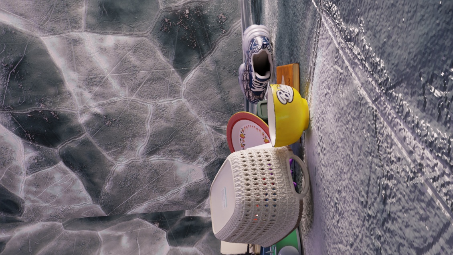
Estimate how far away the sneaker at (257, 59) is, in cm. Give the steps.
Edges: (261, 24), (251, 103)
Real size parallel to the image plane ≈ 24.7 cm
Apparent size = sqrt((261 - 251)^2 + (103 - 24)^2) = 80 px
Focal length ≈ 370 px
Distance from the camera = focal length * real size / apparent size = 370 * 24.7 / 80 = 114.2 cm
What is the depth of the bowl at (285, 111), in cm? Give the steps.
Edges: (284, 84), (286, 145)
Real size parallel to the image plane ≈ 11.4 cm
Apparent size = sqrt((286 - 284)^2 + (145 - 84)^2) = 61 px
Distance from the camera = focal length * real size / apparent size = 370 * 11.4 / 61 = 69.1 cm
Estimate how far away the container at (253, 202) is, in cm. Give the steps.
Edges: (261, 148), (262, 246)
Real size parallel to the image plane ≈ 20.5 cm
Apparent size = sqrt((262 - 261)^2 + (246 - 148)^2) = 98 px
Distance from the camera = focal length * real size / apparent size = 370 * 20.5 / 98 = 77.4 cm
